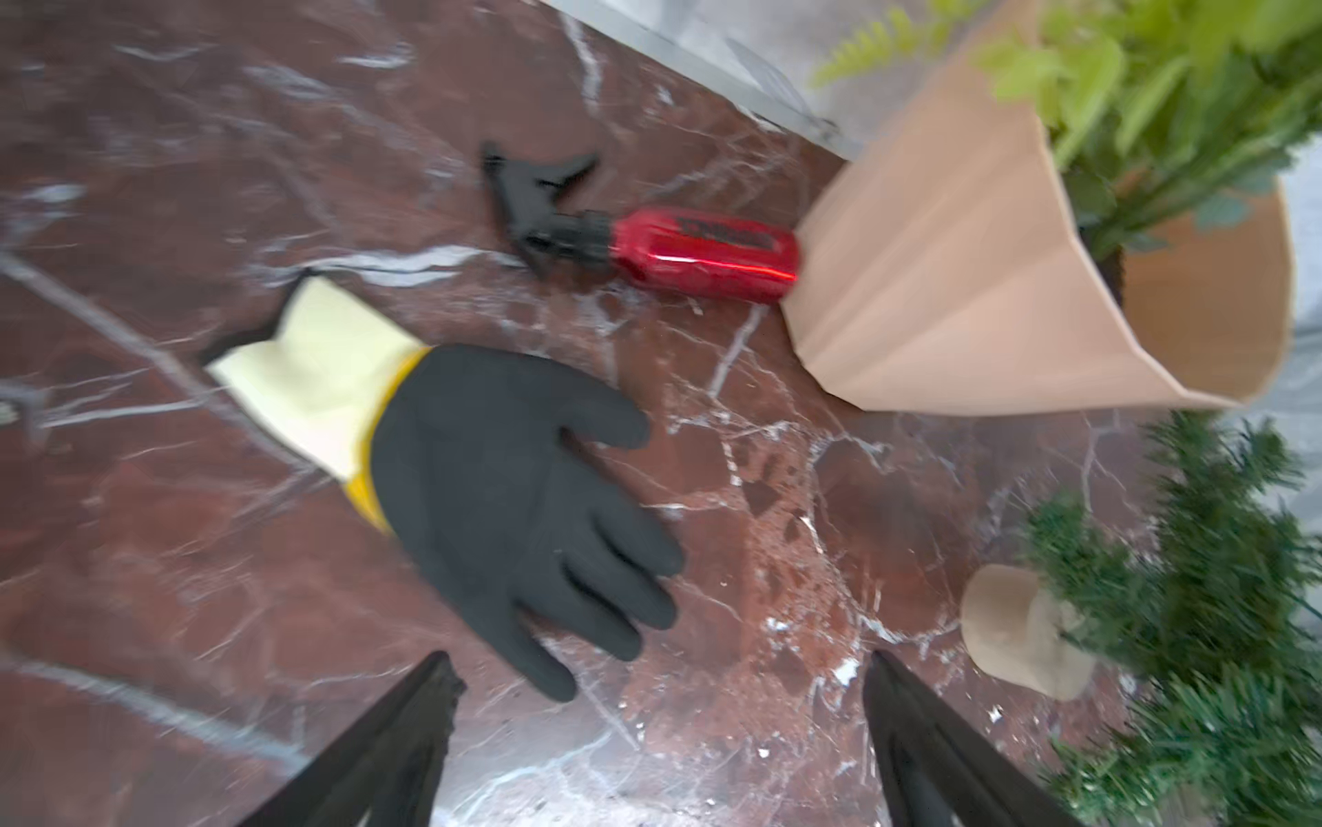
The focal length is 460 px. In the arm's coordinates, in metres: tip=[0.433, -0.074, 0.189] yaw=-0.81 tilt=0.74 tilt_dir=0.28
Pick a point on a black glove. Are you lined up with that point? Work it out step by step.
Black glove: at (516, 529)
Where the gripper would land if lowered vertically: (541, 572)
Error right in the picture ≈ -0.013 m
Error up in the picture ≈ 0.019 m
Picture right, in the arm's axes = (cos(yaw), sin(yaw)) = (cos(-0.81), sin(-0.81)) = (0.689, -0.724)
Picture up, in the arm's axes = (-sin(yaw), cos(yaw)) = (0.724, 0.689)
Move = error right * picture right + error up * picture up = -0.013 * (0.689, -0.724) + 0.019 * (0.724, 0.689) = (0.005, 0.023) m
Target = tip + move = (0.433, -0.074) + (0.005, 0.023) = (0.438, -0.051) m
Distance to move = sqrt(0.005^2 + 0.023^2) = 0.024 m
Lined up (within 0.02 m)? 0.024 >= 0.02, so no
